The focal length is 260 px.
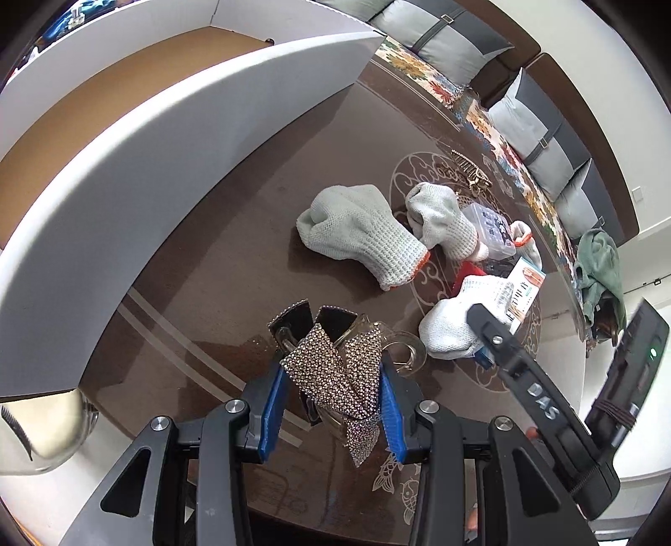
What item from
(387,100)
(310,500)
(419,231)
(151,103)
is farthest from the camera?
(387,100)

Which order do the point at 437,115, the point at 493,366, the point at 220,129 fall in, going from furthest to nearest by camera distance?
the point at 437,115
the point at 493,366
the point at 220,129

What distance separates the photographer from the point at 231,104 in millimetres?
112

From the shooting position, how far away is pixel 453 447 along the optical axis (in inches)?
2.27

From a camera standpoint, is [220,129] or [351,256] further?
[351,256]

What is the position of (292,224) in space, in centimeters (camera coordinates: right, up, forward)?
(-2.8, 5.3, 19.6)

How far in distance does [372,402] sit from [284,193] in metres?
0.171

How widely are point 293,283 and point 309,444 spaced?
0.116 metres

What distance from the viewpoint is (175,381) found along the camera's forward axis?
0.135 m

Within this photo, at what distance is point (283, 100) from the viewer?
0.168 meters

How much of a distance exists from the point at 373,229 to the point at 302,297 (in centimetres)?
7.1

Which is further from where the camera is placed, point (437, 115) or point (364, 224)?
point (437, 115)

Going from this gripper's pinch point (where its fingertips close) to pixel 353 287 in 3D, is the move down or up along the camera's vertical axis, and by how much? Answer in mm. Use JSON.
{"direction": "up", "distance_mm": 38}

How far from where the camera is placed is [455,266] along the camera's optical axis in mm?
266

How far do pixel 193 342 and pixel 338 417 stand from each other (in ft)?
0.333

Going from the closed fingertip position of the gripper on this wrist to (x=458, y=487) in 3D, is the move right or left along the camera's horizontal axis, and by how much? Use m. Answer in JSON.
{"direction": "right", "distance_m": 0.032}

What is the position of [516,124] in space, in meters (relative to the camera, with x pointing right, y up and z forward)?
(0.859, 0.767, 0.756)

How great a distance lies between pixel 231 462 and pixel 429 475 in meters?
0.052

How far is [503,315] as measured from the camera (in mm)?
175

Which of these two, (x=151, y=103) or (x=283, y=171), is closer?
(x=151, y=103)

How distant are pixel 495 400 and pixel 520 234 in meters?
0.246

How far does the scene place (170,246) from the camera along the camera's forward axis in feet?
0.506

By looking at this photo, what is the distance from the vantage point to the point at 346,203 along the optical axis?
169 millimetres

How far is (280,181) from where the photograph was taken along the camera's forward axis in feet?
0.665

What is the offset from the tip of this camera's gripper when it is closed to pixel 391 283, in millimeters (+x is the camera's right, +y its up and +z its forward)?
(45, 41, 51)

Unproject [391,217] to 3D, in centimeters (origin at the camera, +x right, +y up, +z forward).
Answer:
(5.0, 5.9, 19.5)

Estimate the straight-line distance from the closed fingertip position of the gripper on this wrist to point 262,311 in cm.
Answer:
6.4
